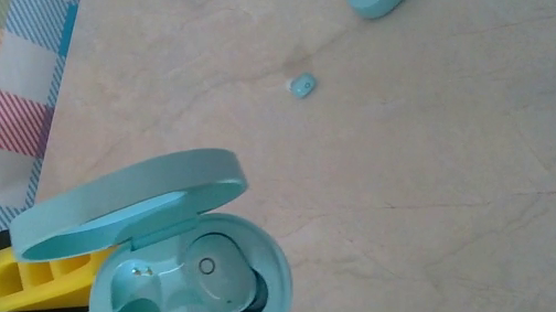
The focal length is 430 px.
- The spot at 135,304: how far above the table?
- 23.4 centimeters
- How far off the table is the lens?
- 31.7 centimeters
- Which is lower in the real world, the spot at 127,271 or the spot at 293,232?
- the spot at 293,232
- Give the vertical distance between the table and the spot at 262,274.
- 22.4 centimeters
